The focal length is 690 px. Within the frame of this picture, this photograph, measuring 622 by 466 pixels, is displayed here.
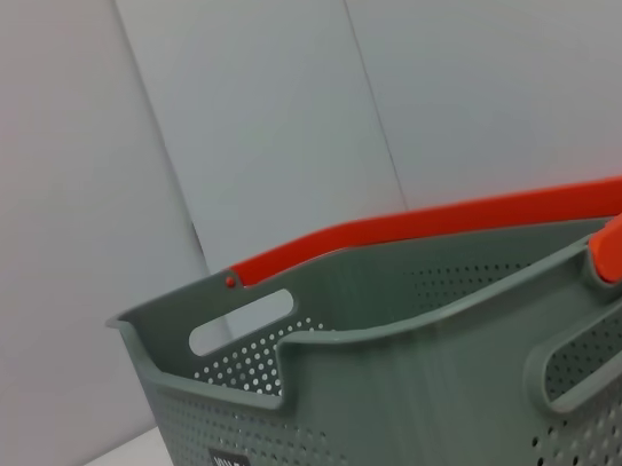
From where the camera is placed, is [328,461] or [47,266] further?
[47,266]

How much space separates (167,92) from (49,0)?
17.6 centimetres

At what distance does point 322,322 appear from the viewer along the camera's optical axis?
0.67 metres

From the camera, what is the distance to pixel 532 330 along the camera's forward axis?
0.30 m

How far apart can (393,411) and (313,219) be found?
17.92 inches

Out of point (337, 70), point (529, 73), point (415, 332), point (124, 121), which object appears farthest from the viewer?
point (124, 121)

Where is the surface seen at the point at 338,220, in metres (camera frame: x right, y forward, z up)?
(0.028, 0.700, 0.013)

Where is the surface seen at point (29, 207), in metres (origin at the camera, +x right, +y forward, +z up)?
(-0.333, 0.830, 0.030)

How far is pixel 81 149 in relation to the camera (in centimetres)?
86.7

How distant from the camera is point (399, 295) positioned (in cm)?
63.4

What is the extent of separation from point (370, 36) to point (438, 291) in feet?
0.74

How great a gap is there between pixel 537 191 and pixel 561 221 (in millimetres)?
29

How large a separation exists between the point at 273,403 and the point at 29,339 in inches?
22.37

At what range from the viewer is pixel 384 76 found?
593 millimetres

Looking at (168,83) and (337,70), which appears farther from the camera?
(168,83)

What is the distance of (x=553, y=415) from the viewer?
0.31 metres

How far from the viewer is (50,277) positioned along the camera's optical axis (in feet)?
2.75

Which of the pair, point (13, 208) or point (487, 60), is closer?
point (487, 60)

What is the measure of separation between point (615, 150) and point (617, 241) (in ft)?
0.48

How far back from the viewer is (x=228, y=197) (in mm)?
843

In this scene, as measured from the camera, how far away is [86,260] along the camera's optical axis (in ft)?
2.83

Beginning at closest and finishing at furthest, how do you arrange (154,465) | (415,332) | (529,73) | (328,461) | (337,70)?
(415,332)
(328,461)
(529,73)
(337,70)
(154,465)

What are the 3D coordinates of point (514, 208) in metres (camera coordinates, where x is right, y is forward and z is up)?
(0.150, 0.509, 0.018)
